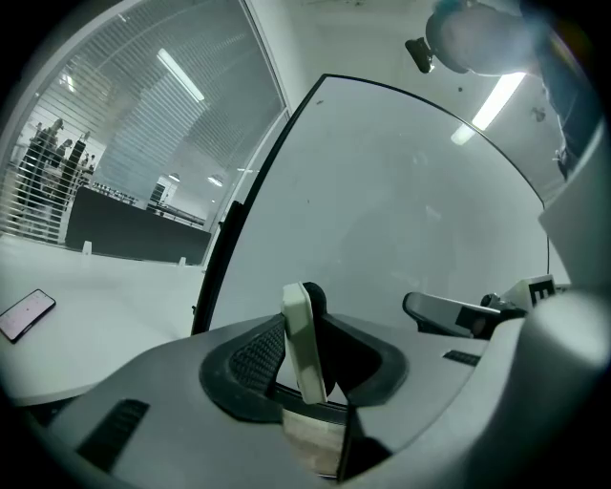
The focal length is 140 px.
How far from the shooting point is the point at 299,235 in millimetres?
240

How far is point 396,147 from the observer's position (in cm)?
24.7

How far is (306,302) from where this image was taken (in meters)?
0.10

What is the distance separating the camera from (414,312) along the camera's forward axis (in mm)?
119

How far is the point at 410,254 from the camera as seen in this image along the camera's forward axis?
214mm

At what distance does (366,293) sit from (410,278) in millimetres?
82

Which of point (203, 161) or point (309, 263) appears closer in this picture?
point (309, 263)

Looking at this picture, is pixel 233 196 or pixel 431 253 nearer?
pixel 431 253

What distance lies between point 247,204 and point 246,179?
0.89 m

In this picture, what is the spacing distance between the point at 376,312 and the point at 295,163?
1.009 ft

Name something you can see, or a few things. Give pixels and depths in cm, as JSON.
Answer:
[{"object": "whiteboard", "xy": [401, 219], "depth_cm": 22.5}, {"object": "eraser", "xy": [304, 345], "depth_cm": 10.0}]

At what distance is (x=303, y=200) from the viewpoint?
24.9 cm

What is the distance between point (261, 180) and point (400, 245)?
285mm

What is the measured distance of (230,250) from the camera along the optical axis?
25.1 centimetres

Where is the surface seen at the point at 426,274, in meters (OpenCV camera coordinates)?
(0.211, 0.053, 0.205)

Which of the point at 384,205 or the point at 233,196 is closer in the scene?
the point at 384,205

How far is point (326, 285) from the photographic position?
22.2 centimetres

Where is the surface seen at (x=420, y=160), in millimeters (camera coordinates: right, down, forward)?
(250, -180, 237)
